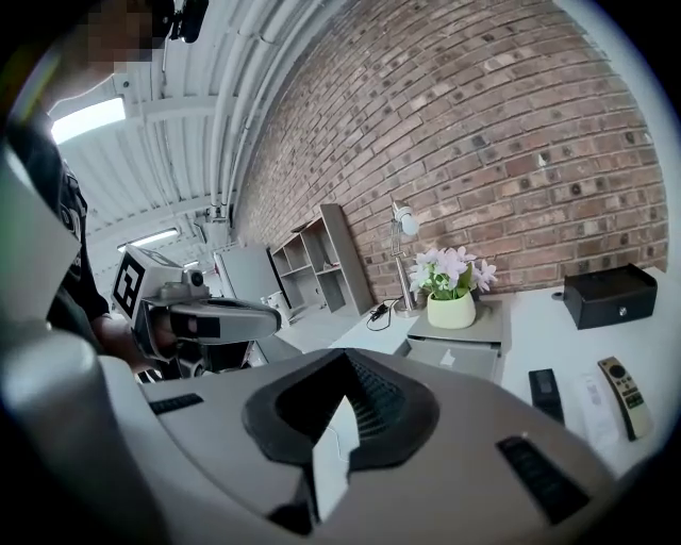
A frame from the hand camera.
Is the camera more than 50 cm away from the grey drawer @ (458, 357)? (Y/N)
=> N
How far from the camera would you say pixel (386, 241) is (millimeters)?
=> 729
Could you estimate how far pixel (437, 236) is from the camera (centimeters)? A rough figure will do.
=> 56
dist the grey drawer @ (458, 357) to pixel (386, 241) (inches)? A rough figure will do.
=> 22
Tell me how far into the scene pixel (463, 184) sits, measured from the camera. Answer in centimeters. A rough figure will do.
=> 43
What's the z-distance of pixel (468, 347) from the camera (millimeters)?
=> 289
